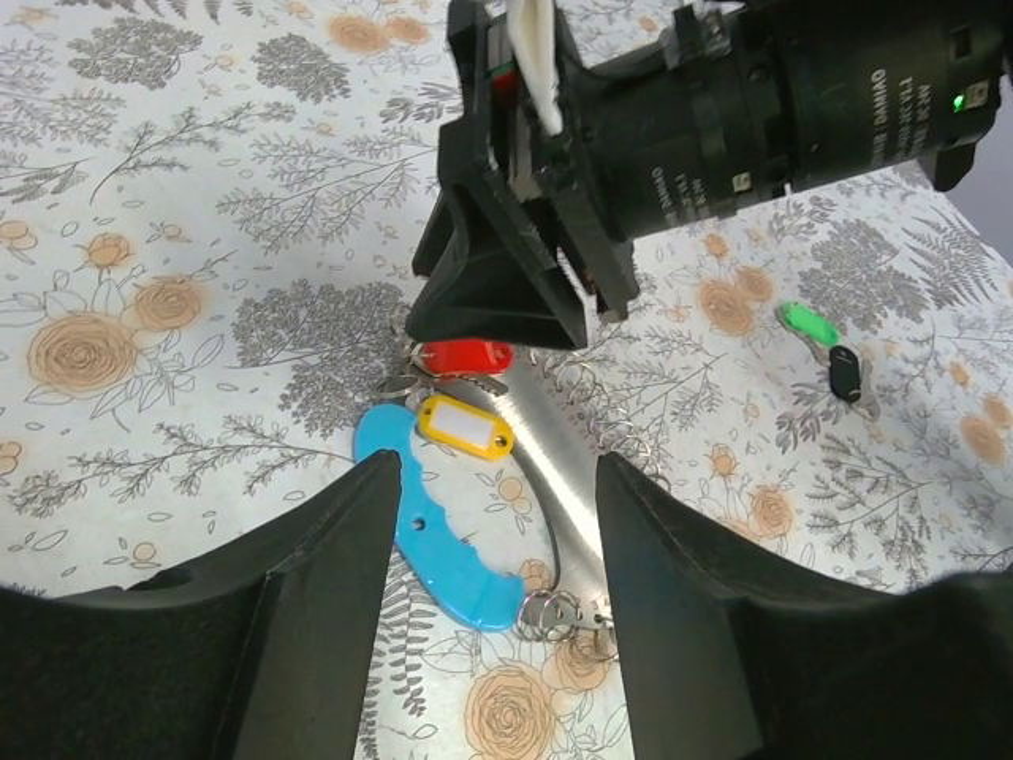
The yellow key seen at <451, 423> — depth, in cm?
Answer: 29.9 cm.
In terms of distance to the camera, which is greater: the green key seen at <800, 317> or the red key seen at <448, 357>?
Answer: The green key.
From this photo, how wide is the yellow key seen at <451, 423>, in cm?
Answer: 2.2 cm.
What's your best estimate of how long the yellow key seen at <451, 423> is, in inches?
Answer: 1.9 in.
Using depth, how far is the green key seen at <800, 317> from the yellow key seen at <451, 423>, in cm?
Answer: 27.2 cm.
